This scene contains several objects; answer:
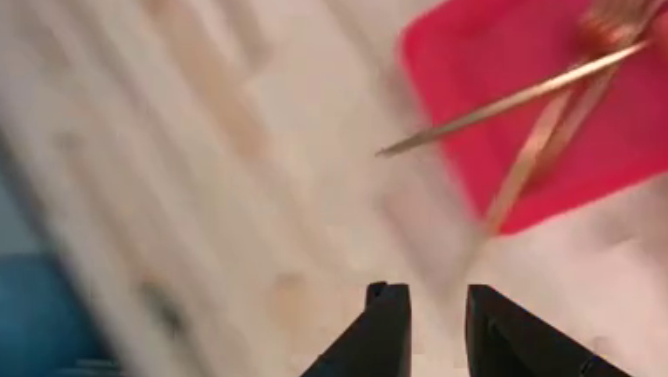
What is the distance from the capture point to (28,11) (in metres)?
0.563

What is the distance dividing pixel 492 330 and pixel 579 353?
0.65 inches

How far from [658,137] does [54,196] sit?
21.08 inches

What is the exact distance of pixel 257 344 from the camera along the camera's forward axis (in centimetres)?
48.0

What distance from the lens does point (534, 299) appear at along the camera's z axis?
0.355 m

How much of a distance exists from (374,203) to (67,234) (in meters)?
0.343

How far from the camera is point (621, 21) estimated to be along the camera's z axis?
0.987ft

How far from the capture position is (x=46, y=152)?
58.1 cm

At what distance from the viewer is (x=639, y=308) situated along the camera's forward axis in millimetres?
322

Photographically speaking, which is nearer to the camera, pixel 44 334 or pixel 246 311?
pixel 246 311

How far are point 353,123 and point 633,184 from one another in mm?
189

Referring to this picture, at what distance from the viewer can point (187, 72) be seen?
475 mm

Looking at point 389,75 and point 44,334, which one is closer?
point 389,75

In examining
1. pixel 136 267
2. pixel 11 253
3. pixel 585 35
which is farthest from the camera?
pixel 11 253

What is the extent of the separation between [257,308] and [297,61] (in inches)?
7.91

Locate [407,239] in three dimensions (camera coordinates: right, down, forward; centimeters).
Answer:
(5.3, 3.6, 39.6)

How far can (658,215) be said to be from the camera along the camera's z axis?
0.311 m

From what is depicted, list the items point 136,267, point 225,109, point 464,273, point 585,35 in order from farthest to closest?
1. point 136,267
2. point 225,109
3. point 464,273
4. point 585,35

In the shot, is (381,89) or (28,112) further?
(28,112)

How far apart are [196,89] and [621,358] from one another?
370mm

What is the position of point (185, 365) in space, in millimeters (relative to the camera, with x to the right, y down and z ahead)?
(-134, 162, 527)

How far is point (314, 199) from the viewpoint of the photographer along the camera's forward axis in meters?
0.431

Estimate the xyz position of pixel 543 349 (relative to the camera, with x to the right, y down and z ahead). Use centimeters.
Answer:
(2.9, 2.3, 7.6)
